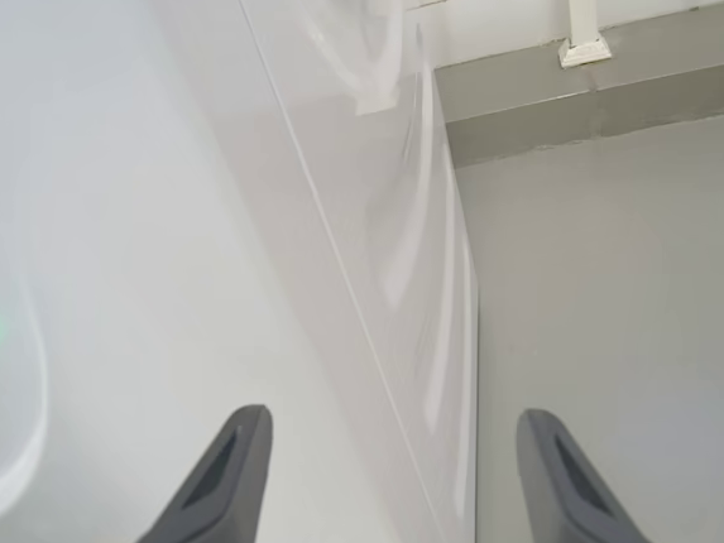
**Question:** Which object lies further away from the lens, pixel (212, 85) or pixel (719, 352)?
**Answer:** pixel (719, 352)

**Question:** Which object lies further away from the lens, pixel (254, 307) or pixel (579, 325)?
**Answer:** pixel (579, 325)

**Question:** Which object lies further away from the lens, pixel (224, 351) or pixel (140, 197)?
**Answer:** pixel (224, 351)

**Question:** Let me know the depth of pixel (113, 99). In mm, please.
**Answer:** 139

**Question:** How distant is pixel (113, 99) from pixel (140, 197)? In mm, please.
**Answer:** 25

